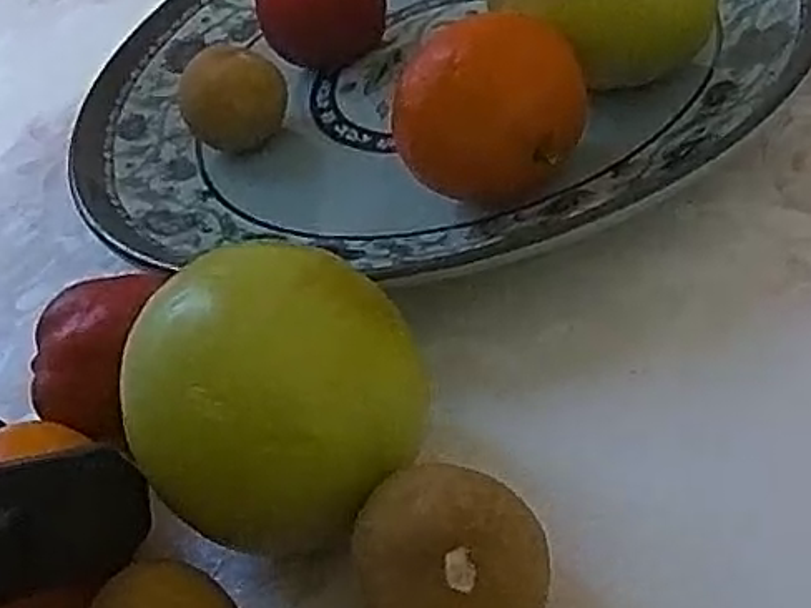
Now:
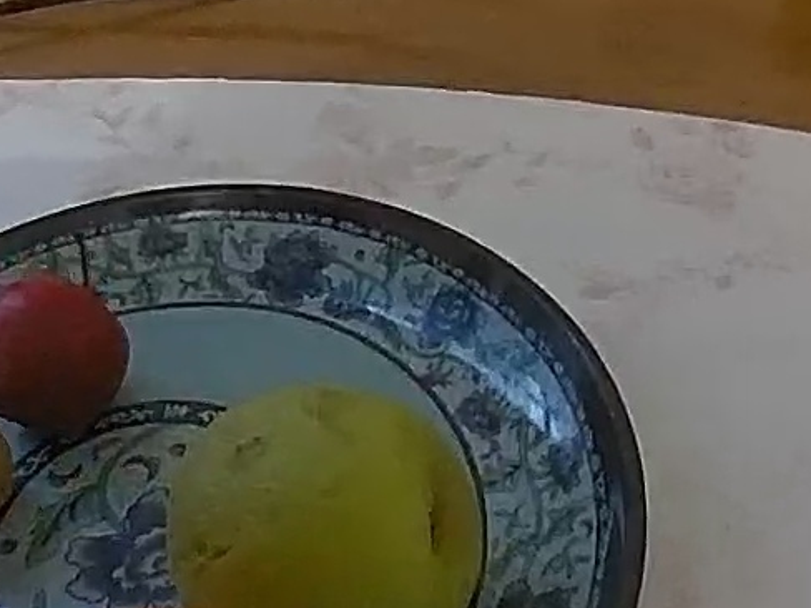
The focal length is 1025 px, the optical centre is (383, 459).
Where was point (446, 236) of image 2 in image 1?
out of view
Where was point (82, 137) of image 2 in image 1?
out of view
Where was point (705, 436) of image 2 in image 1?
out of view
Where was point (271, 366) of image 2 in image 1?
out of view
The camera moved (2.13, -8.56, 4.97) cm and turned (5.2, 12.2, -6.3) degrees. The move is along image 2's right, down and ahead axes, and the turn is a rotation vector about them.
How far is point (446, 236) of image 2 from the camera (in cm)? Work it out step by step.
Match in image 1: out of view, so can't triangulate
Estimated depth ≈ 20.9 cm
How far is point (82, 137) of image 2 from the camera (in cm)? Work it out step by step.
Match in image 1: out of view, so can't triangulate
Estimated depth ≈ 30.3 cm
